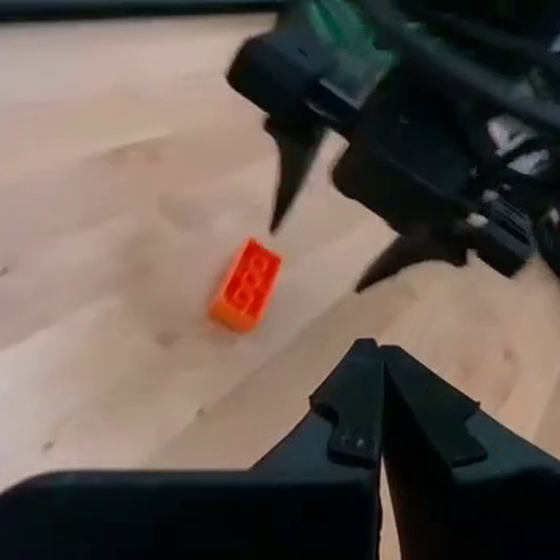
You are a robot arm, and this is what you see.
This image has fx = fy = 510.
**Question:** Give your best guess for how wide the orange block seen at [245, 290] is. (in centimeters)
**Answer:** 3.3 centimeters

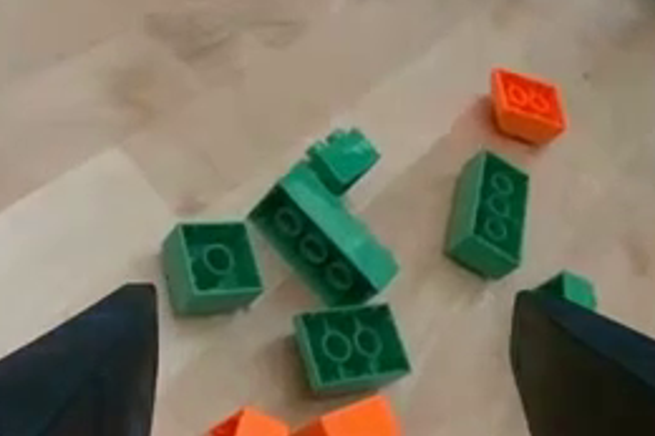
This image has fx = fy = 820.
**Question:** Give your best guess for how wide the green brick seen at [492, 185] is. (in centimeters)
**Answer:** 3.9 centimeters

